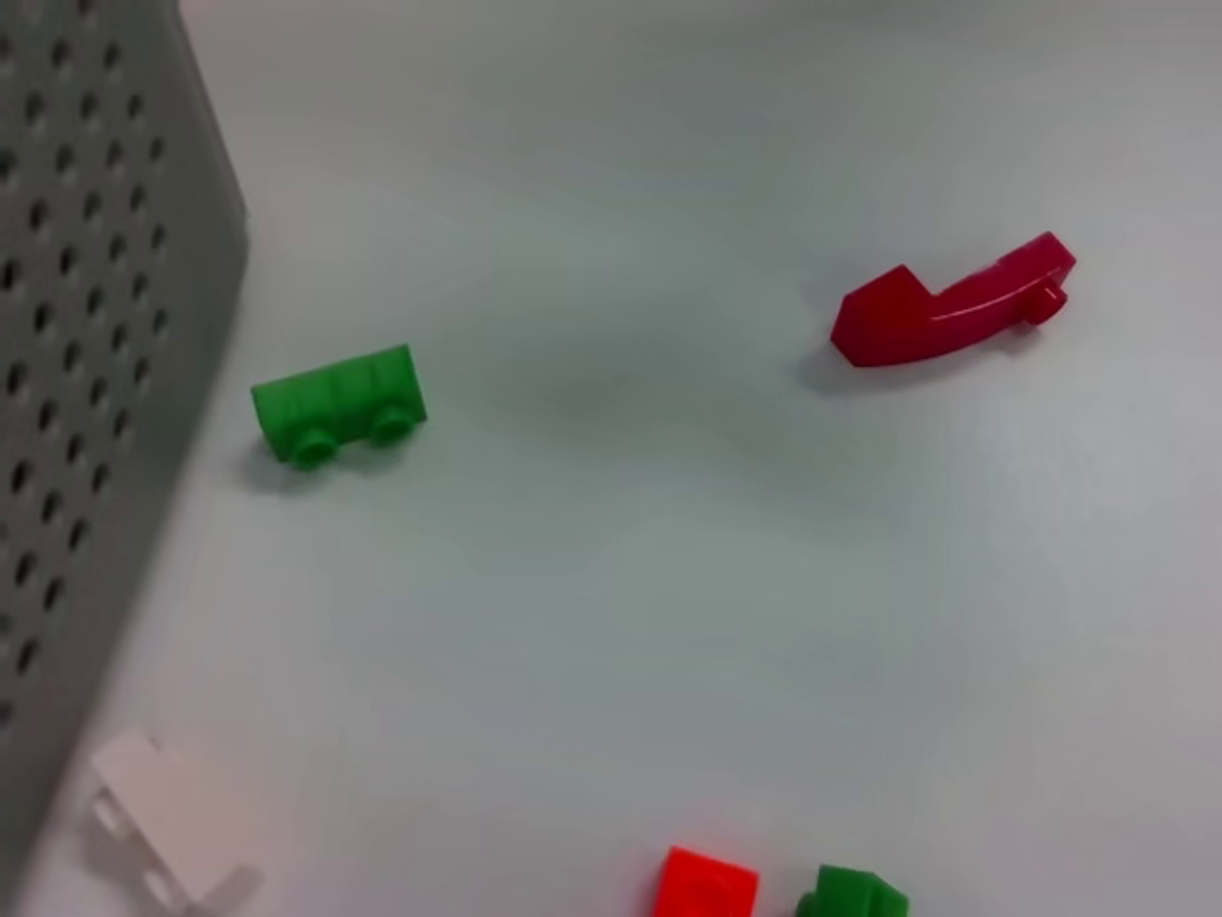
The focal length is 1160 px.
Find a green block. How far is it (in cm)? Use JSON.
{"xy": [340, 405], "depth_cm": 22.5}
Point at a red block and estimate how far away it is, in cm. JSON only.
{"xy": [949, 308], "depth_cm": 23.6}
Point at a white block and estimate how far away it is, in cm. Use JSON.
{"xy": [163, 824], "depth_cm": 19.1}
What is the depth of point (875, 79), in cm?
28.3
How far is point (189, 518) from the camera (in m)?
0.230
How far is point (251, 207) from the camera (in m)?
0.265
